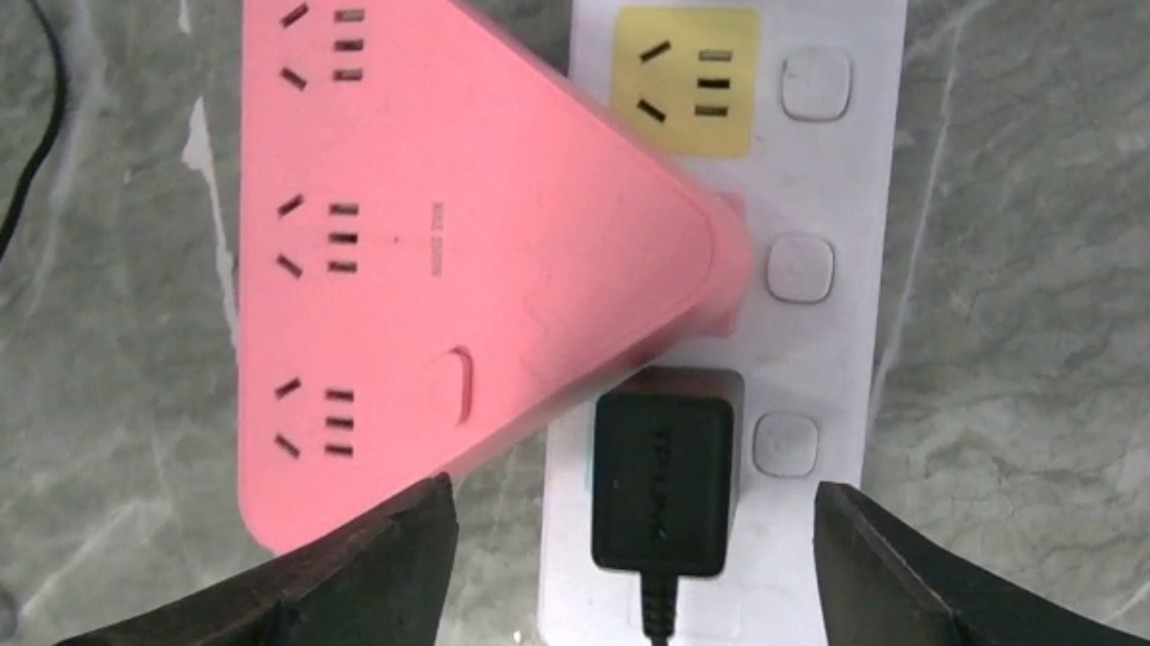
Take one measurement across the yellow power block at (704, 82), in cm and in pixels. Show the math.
Real size ~ 3.4 cm
Endpoints: (611, 77), (756, 85)
Apparent size = sqrt((756 - 611)**2 + (85 - 77)**2) = 145 px
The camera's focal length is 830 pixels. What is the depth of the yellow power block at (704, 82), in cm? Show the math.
Distance from the camera = focal length * real size / apparent size = 830 * 3.4 / 145 = 19.5 cm
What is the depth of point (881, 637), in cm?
10.0
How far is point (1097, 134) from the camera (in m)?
0.209
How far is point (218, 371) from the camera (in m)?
0.256
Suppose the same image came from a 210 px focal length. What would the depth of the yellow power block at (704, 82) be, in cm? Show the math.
Distance from the camera = focal length * real size / apparent size = 210 * 3.4 / 145 = 4.9 cm
